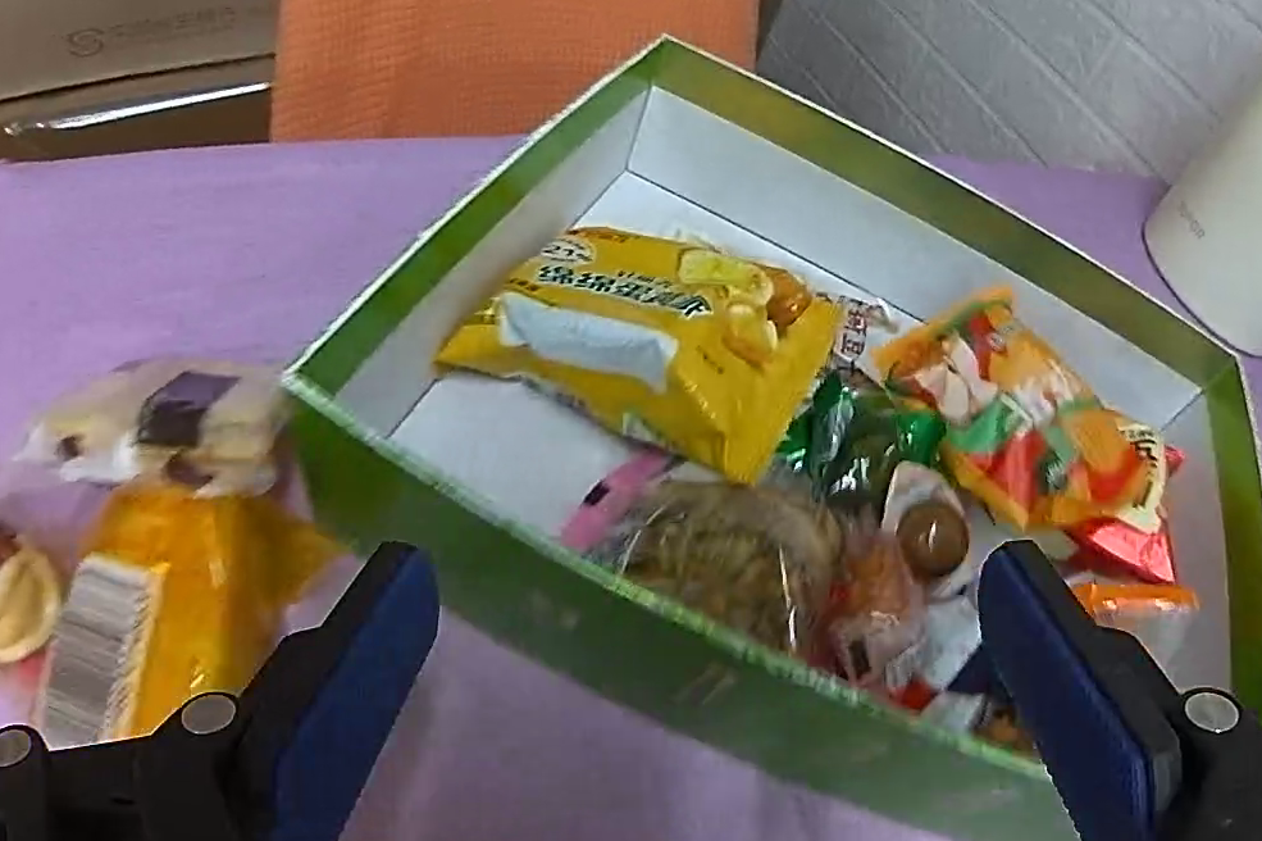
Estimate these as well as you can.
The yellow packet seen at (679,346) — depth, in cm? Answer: 21.3 cm
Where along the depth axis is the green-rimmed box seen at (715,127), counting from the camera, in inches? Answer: 12.2 in
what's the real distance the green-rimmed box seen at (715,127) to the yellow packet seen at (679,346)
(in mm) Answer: 131 mm
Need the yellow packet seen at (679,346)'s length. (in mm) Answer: 96 mm
